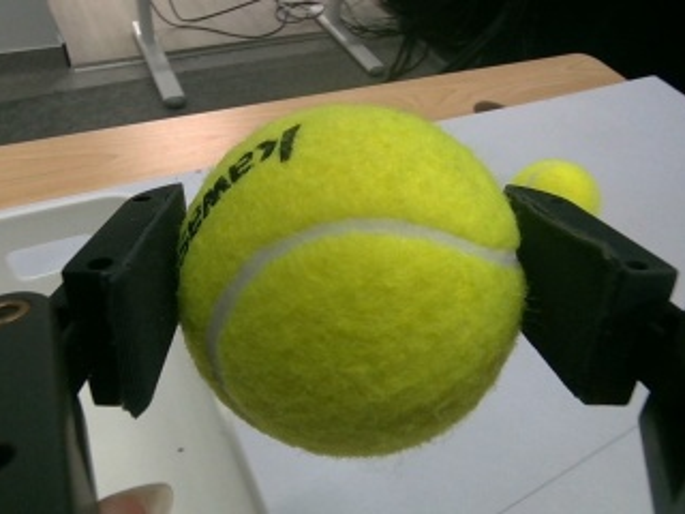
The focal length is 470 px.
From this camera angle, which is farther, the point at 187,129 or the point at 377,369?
the point at 187,129

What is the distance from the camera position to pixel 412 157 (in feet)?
0.268

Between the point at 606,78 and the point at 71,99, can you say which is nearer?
the point at 606,78

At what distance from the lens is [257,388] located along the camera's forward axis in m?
0.081

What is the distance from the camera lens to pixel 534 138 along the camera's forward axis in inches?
19.12

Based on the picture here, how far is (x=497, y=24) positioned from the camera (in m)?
1.563

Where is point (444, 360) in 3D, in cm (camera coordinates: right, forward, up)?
(1.7, 7.8, -1.7)

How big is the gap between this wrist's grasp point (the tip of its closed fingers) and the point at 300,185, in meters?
0.031

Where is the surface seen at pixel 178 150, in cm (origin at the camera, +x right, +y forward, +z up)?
(-14.8, 40.9, 9.5)

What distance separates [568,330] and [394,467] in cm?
19.2

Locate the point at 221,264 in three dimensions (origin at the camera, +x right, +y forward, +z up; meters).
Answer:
(-0.021, 0.081, -0.001)

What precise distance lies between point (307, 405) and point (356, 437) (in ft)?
0.036

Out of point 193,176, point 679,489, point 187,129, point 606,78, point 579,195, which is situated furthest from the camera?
point 606,78

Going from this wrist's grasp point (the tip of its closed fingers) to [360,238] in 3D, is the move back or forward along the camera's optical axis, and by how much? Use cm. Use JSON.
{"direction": "back", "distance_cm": 3.4}

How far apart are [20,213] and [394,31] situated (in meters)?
2.259

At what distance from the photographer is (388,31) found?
2.166 metres

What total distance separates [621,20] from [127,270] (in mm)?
1581

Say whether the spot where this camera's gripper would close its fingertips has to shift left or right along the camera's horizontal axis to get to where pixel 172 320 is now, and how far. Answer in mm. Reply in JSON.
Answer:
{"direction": "left", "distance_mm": 33}

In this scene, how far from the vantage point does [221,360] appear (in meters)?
0.083

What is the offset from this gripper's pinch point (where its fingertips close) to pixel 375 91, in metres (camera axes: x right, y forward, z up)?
(0.039, 0.423, 0.184)

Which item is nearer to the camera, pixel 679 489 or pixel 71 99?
pixel 679 489

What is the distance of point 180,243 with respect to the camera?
9.5 cm

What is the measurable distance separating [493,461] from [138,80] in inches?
67.79

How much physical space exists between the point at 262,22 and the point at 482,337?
88.44 inches

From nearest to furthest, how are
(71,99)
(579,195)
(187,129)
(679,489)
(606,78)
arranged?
(679,489)
(579,195)
(187,129)
(606,78)
(71,99)

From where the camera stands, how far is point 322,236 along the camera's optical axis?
7.4 cm

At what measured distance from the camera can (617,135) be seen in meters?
0.517
